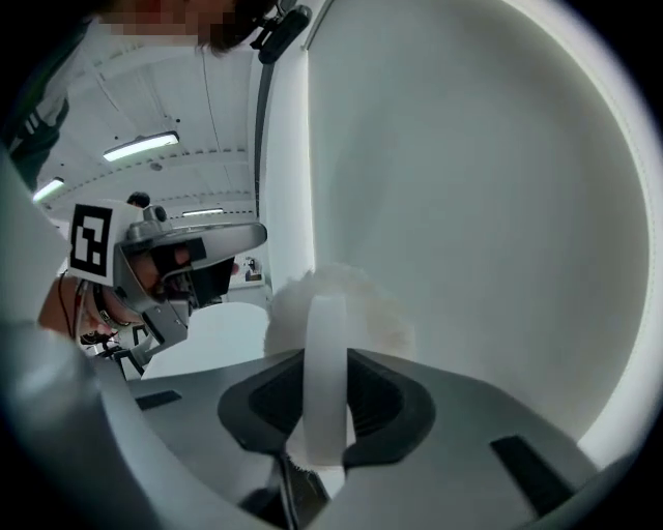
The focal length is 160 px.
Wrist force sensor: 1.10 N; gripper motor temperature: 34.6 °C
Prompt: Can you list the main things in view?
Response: In view are a gripper with black fingertips, a white handle with something fluffy and white behind it, a second device with a square marker, part of a person, a pale wall or panel and ceiling lights.

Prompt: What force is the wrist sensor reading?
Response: The wrist force sensor reads 1.10 N.

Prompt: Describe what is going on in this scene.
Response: A gripper with black fingertips is holding an upright white handle, with a fluffy white object just behind it. A large pale surface fills the right side, while a second device with a marker and part of a person are on the left. Lit ceiling lamps can be seen in the background.

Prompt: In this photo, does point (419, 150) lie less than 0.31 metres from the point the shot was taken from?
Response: Yes

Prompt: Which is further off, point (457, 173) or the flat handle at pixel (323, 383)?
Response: Point (457, 173)

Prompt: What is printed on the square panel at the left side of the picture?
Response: A black and white marker pattern

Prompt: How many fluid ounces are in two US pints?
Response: 32 US fluid ounces

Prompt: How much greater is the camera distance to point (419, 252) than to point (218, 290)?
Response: ~0.061 metres

